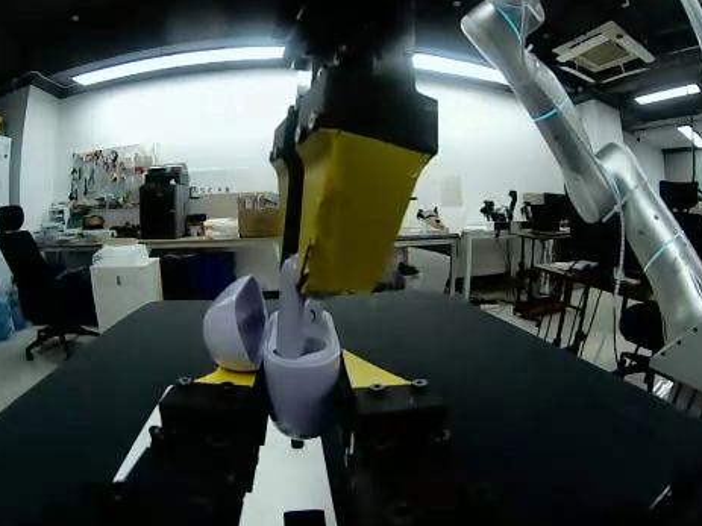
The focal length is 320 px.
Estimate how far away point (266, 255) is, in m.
3.041
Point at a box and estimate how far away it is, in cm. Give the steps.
Position in the image: (260, 216)
Endpoints: (260, 194), (260, 237)
Size in pixels = 237 − 194 = 43 px
Actual size ≈ 33.3 cm
Depth = focal length × actual size ÷ size in pixels = 320 × 33.3 ÷ 43 = 247.8 cm
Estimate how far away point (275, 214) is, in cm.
249.5
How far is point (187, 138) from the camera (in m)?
2.996
